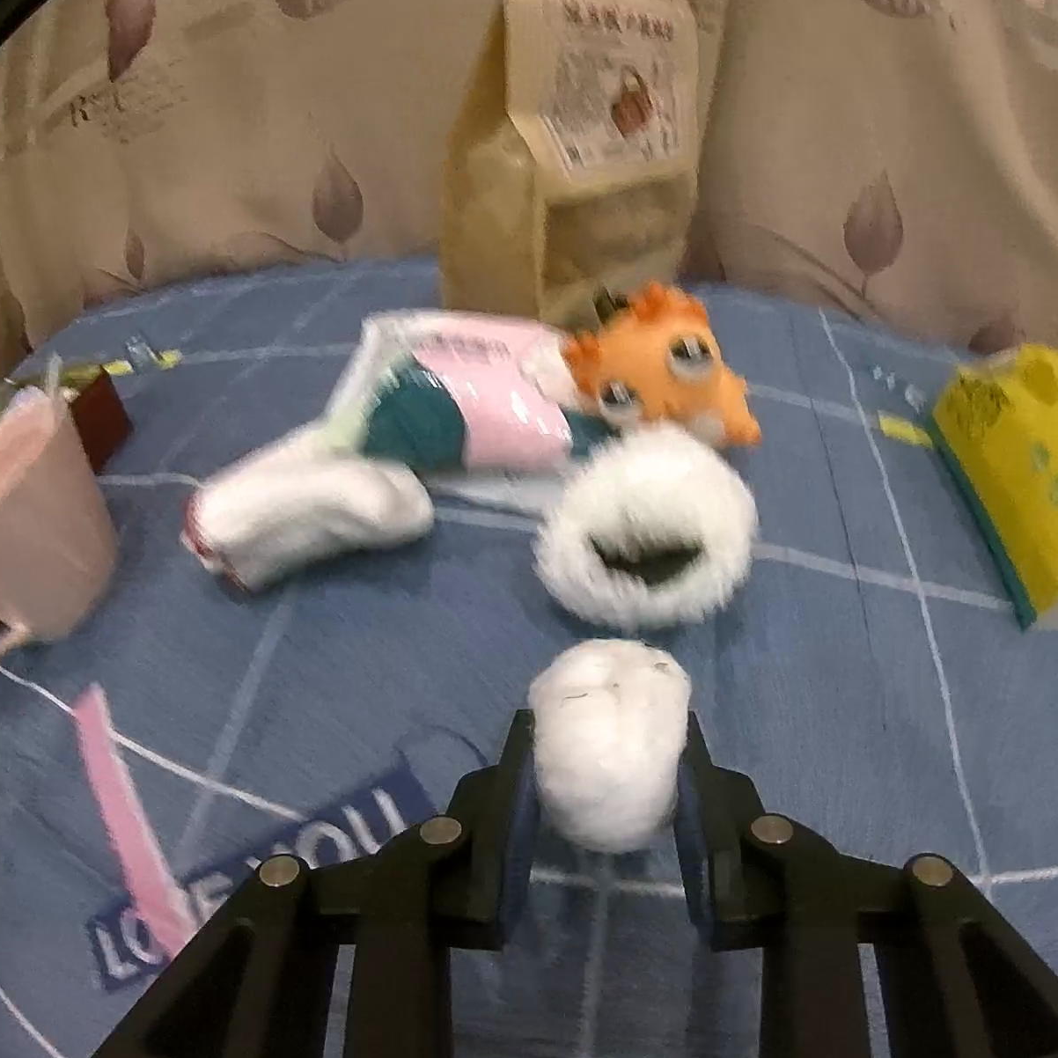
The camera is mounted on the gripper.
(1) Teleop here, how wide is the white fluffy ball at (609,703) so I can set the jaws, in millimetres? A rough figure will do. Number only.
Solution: 28
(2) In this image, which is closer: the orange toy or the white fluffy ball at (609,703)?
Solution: white fluffy ball
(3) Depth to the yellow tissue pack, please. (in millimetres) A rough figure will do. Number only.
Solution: 185
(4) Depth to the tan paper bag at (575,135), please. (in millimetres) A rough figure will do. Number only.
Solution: 197
